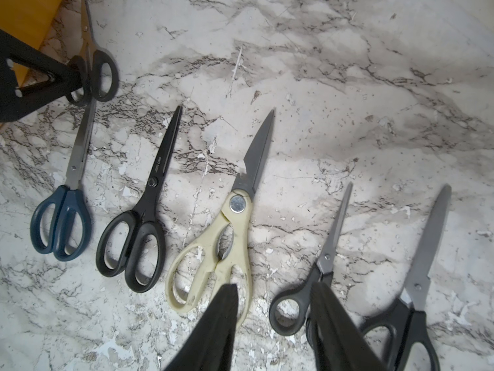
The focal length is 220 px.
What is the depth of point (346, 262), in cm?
19.5
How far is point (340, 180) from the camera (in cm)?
19.7
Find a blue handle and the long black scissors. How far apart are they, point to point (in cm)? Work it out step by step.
Blue handle: at (55, 199), depth ~ 23.1 cm
Long black scissors: at (402, 318), depth ~ 18.0 cm
Gap across the image ~ 34.4 cm
Depth gap = 23.1 - 18.0 = 5.1 cm
Total distance = sqrt(gap across the image**2 + depth gap**2) = sqrt(34.4**2 + 5.1**2) = 34.8 cm
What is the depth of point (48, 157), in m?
0.245
